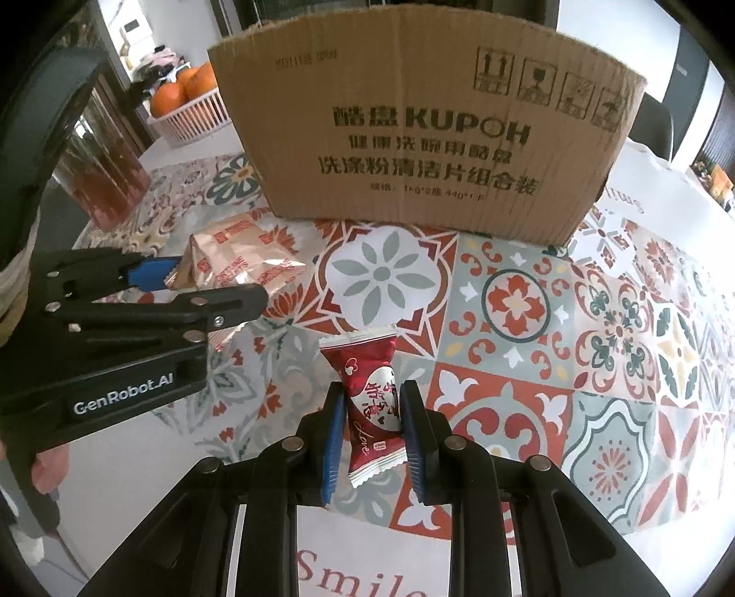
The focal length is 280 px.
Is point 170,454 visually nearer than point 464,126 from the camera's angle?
No

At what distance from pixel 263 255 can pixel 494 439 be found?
0.158 metres

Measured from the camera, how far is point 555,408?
0.456 ft

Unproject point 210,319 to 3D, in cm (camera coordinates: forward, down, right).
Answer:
(9.8, 0.1, -6.3)

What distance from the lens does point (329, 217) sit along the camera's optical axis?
0.206 meters

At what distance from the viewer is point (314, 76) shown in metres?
0.101

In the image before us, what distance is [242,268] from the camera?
0.128 meters

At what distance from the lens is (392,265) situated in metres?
0.190

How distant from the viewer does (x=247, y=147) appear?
146 mm

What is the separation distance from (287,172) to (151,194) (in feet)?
1.001

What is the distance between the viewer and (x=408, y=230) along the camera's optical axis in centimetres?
20.2

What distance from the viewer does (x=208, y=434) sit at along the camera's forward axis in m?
0.152

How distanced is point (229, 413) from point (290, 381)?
4.8 cm

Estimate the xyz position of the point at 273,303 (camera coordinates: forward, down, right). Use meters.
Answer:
(0.187, -0.009, -0.068)

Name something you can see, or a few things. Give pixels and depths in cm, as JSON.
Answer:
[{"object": "box", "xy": [427, 138], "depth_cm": 12.8}, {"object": "tablecloth", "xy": [528, 299], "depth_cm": 17.0}]

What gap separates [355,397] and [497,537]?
0.077m

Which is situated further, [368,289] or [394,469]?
[368,289]

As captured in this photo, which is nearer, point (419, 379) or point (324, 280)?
point (419, 379)
